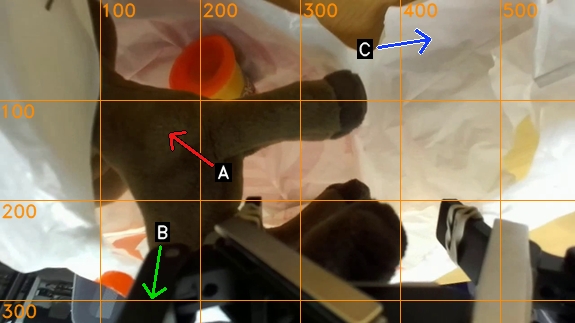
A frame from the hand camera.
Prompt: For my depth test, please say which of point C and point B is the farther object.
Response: point C

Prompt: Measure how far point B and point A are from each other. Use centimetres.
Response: 7.7 cm

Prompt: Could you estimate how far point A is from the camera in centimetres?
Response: 14.2 cm

